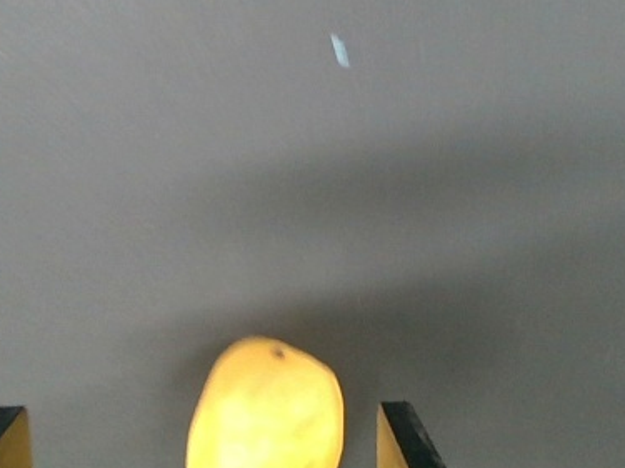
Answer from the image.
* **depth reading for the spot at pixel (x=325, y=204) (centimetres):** 27.5
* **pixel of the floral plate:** floral plate not visible
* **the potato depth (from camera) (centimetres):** 24.1
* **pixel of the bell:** not found
